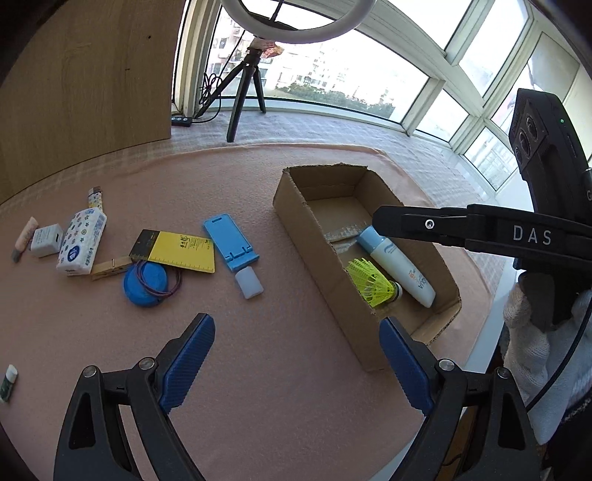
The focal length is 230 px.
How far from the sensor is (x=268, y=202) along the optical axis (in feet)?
1.046

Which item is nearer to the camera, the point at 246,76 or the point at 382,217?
the point at 382,217

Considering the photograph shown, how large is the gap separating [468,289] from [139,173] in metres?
0.640

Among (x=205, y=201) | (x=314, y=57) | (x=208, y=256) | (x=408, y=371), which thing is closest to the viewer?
(x=408, y=371)

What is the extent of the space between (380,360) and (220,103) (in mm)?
577

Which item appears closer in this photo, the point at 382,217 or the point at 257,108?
the point at 382,217

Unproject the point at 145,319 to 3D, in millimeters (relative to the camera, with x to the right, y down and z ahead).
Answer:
(-150, 66, 182)

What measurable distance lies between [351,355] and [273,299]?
108mm

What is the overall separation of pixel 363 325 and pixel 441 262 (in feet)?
0.560

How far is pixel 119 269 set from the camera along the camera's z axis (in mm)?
190

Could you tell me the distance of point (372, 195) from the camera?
1.165 ft

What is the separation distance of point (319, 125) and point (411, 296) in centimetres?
49.7

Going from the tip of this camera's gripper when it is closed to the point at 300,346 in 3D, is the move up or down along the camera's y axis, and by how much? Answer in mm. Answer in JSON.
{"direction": "down", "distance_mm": 62}

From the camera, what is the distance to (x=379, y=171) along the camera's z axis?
492 mm

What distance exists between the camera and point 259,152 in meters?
0.384

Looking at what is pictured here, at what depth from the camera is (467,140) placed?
110.6cm

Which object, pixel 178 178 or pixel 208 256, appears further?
pixel 178 178

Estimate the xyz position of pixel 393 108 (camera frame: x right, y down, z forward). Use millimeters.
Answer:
(400, -601, 747)

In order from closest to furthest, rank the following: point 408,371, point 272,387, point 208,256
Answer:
point 408,371 < point 272,387 < point 208,256

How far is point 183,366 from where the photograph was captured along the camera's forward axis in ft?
0.239

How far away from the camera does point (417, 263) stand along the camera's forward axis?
0.312m

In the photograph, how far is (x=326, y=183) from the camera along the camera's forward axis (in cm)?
33.2

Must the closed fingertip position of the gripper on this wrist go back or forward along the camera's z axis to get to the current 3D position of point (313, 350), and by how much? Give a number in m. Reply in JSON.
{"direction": "forward", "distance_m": 0.092}

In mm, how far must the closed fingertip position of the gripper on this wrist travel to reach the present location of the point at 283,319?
109

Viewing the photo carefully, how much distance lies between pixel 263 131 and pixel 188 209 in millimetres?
277

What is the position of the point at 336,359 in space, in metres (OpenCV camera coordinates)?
(0.042, 0.115, 0.224)

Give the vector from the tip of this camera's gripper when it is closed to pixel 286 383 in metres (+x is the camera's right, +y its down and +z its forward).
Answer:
(-0.010, 0.092, 0.064)
